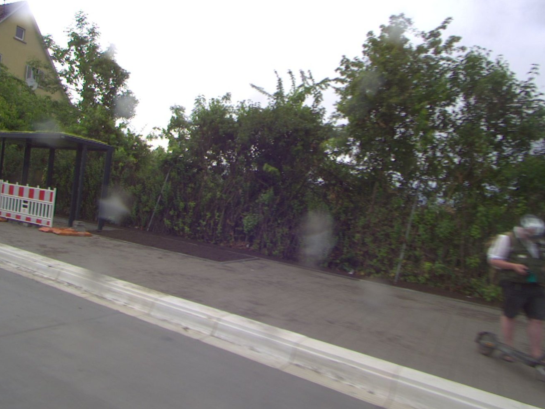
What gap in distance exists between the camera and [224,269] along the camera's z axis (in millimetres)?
8126

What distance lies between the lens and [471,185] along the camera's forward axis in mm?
9189

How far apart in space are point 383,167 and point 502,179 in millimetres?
2443

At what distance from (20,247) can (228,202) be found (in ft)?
19.5

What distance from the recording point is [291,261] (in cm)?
1023

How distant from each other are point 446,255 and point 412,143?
250 cm

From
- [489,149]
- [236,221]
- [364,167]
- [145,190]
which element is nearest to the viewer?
[489,149]

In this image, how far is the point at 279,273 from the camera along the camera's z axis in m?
8.49

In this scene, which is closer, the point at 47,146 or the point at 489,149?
the point at 489,149

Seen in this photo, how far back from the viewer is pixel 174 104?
14.7m

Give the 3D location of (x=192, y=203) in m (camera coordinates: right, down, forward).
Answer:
(-2.48, -0.03, 12.43)

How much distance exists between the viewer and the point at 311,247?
10.4m

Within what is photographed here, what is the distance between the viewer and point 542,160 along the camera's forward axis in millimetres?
8235

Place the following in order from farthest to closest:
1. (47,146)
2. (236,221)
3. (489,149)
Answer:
(47,146) → (236,221) → (489,149)

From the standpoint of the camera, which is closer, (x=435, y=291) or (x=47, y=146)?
(x=435, y=291)

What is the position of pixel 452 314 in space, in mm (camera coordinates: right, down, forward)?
(2902, 1721, 6854)

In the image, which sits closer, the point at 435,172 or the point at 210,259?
the point at 210,259

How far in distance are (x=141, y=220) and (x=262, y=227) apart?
4411 mm

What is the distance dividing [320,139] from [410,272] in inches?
162

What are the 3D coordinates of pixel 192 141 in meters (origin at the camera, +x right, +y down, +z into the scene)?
(-2.63, -1.99, 13.20)

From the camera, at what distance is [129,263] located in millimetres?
7344

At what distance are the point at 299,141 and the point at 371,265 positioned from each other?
500 centimetres

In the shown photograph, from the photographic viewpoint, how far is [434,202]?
31.8 feet
